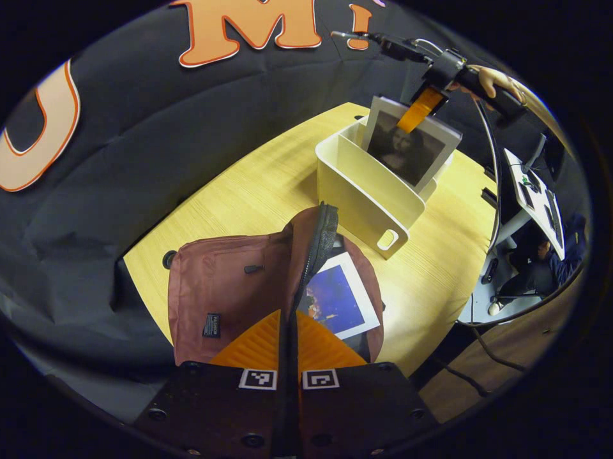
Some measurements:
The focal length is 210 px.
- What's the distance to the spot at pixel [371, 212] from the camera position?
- 36.3 centimetres
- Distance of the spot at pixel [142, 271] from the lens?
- 41.8 centimetres
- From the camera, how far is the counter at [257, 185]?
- 54.9 centimetres
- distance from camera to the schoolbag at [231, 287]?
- 32.9 centimetres
